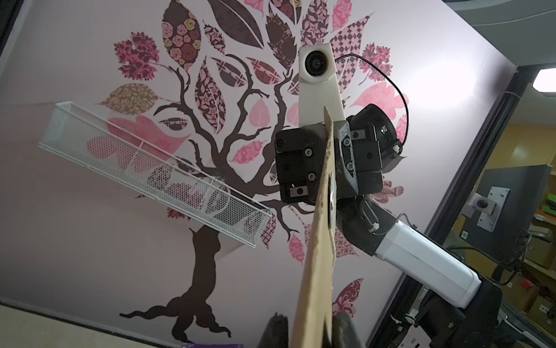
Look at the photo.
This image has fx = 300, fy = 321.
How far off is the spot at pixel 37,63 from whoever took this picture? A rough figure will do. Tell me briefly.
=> It's about 59 cm away.
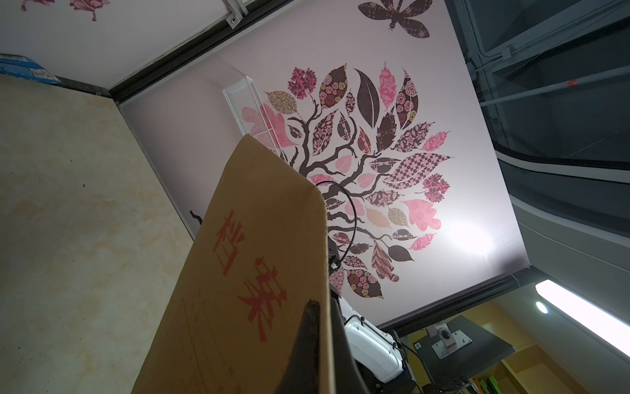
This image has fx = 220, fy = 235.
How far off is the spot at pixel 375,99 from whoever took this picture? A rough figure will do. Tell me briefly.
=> It's about 66 cm away.
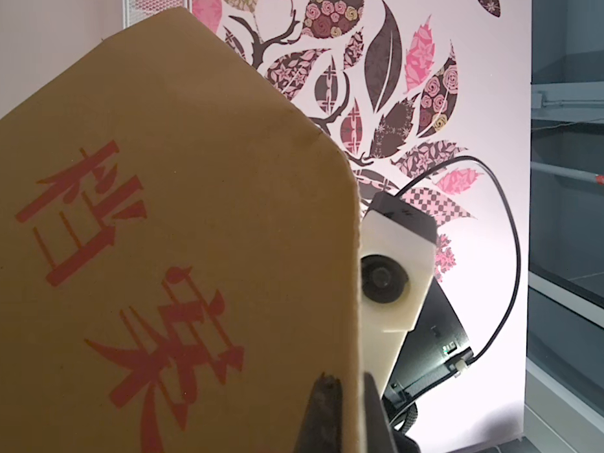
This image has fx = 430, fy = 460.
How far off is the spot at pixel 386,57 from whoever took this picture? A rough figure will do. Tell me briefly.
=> It's about 67 cm away.
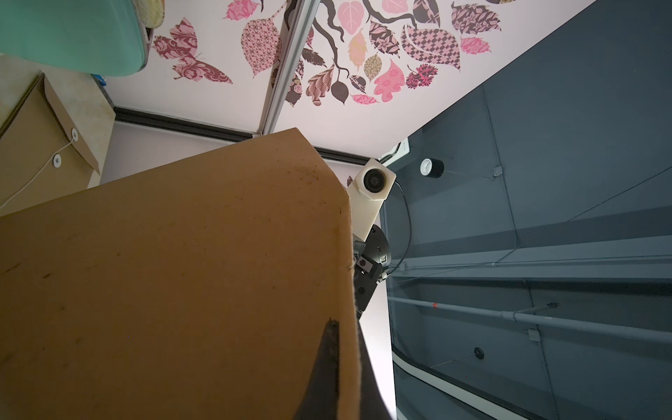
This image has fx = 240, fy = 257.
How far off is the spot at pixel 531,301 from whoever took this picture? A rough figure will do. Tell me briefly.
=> It's about 219 cm away.
